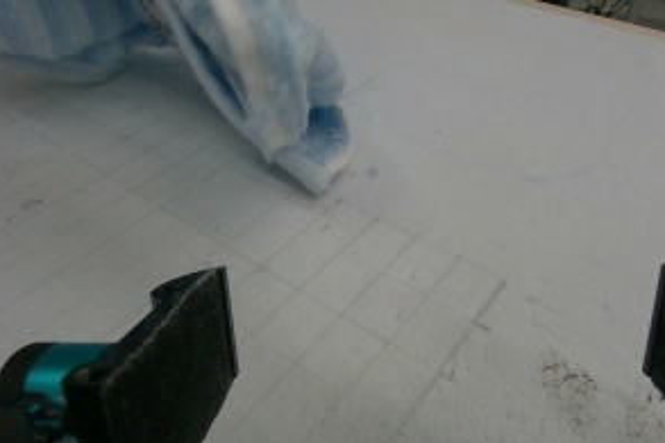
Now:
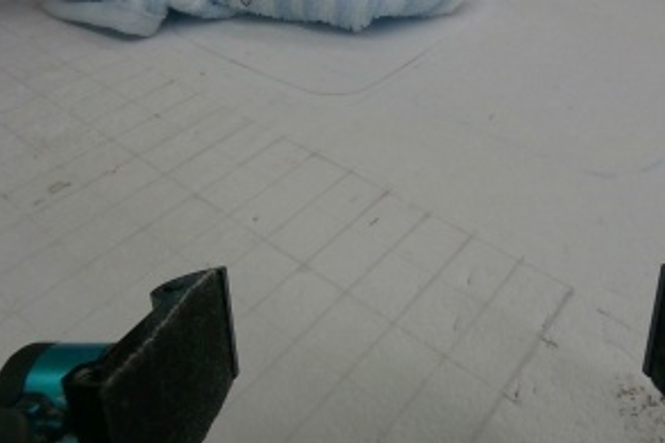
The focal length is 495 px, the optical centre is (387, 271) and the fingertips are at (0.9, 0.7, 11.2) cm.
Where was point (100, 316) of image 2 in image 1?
[71, 319]
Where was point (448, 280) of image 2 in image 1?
[392, 276]
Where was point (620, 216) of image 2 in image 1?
[551, 216]
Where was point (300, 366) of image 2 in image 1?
[255, 355]
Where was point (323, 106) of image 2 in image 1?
[282, 126]
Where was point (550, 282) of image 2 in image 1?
[485, 275]
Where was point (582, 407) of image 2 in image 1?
[509, 382]
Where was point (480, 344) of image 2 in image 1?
[420, 330]
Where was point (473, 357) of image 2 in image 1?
[413, 342]
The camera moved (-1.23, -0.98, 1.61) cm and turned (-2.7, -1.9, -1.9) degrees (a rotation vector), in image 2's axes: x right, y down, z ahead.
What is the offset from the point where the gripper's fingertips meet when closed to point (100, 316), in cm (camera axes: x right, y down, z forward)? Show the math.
Match in image 1: (71, 319)
Lens distortion: small
With the camera's turn undone = (71, 319) rotated by (2.7, 1.9, 1.9) degrees = (94, 285)
Shift in y = 285 - 316 = -31 px
Pixels from centre = 285 - 271 = 14 px
Depth = (focal length * move down - pixels from centre * move ahead) / shift = (495 * (-0.98) - 14 * 1.61) / (-31) = (-485.1 - 22.54) / (-31) = -507.64 / (-31) = 16.4 cm
Right of the camera = (x - centre x) * depth / focal length = (100 - 387) * 16.4 / 495 = -9.5 cm
Down from the camera = (y - centre y) * depth / focal length = (316 - 271) * 16.4 / 495 = 1.5 cm
From the fingertips = (right, down, depth) - fingertips = (-9.5, 1.5, 16.4) - (0.9, 0.7, 11.2) = (-10.4, 0.8, 5.2) cm
Between the fingers? no
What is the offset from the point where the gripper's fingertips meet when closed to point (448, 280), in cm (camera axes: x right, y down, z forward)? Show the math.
Match in image 1: (392, 276)
Lens distortion: small
With the camera's turn undone = (392, 276) rotated by (2.7, 1.9, 1.9) degrees = (409, 253)
Shift in x = 409 - 448 = -39 px
Pixels from centre = 409 - 387 = 22 px
Depth = (focal length * move right - pixels from centre * move ahead) / shift = (495 * (-1.23) - 22 * 1.61) / (-39) = (-608.85 - 35.42) / (-39) = -644.27 / (-39) = 16.5 cm
Right of the camera = (x - centre x) * depth / focal length = (448 - 387) * 16.5 / 495 = 2.0 cm
Down from the camera = (y - centre y) * depth / focal length = (280 - 271) * 16.5 / 495 = 0.3 cm
From the fingertips = (right, down, depth) - fingertips = (2.0, 0.3, 16.5) - (0.9, 0.7, 11.2) = (1.1, -0.4, 5.3) cm
Between the fingers? no
